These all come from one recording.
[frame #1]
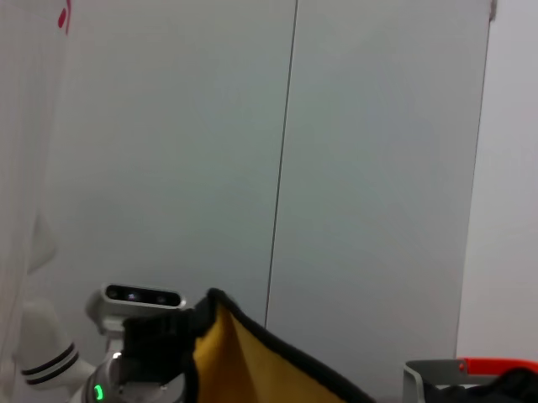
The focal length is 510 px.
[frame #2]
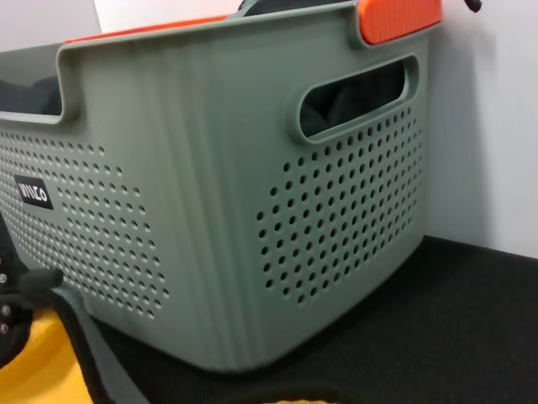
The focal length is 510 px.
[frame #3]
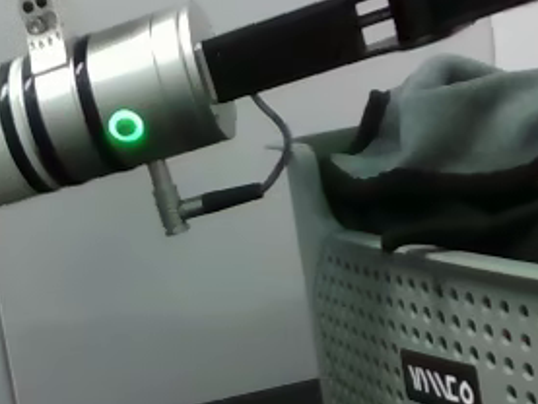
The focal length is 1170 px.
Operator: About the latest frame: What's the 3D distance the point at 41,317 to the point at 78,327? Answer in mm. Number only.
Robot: 26
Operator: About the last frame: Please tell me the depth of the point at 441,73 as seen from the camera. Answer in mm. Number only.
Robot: 567
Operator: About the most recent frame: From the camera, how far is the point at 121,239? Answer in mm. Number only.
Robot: 786
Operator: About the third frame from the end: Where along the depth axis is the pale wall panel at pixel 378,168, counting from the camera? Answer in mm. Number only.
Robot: 928
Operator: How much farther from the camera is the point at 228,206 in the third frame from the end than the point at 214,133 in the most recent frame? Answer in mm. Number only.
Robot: 398
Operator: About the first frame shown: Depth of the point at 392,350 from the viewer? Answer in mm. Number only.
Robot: 941
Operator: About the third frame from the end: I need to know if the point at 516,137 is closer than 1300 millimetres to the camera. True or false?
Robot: True.
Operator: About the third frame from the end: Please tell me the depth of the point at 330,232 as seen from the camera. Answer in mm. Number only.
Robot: 893
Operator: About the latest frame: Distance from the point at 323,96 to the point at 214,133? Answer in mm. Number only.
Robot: 418
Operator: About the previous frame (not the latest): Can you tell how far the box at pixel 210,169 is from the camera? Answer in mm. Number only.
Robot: 237
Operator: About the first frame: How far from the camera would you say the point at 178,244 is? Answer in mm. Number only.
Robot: 799
